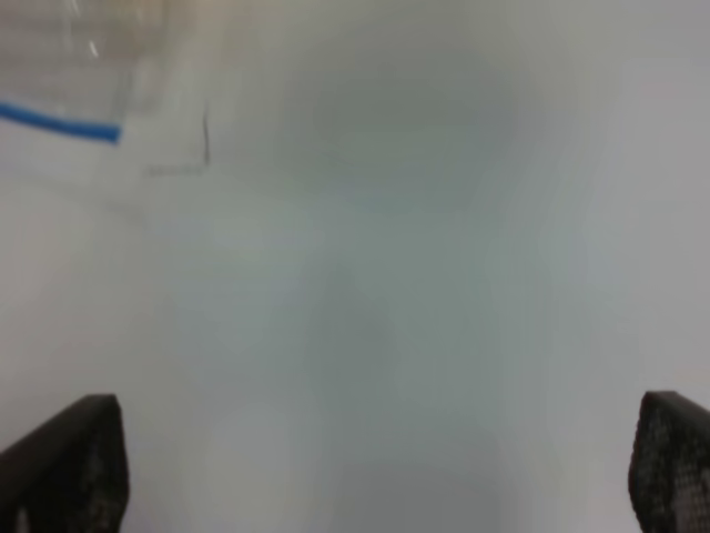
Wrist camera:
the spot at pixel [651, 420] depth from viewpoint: 11.3 centimetres
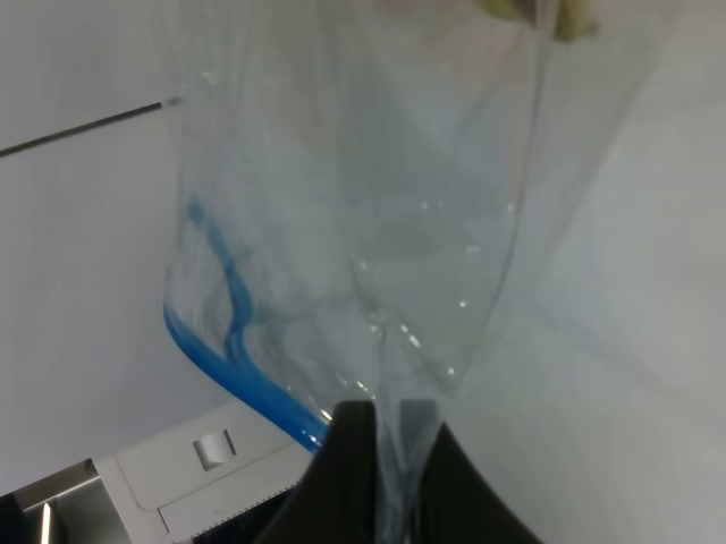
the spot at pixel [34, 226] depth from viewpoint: 65.2 centimetres
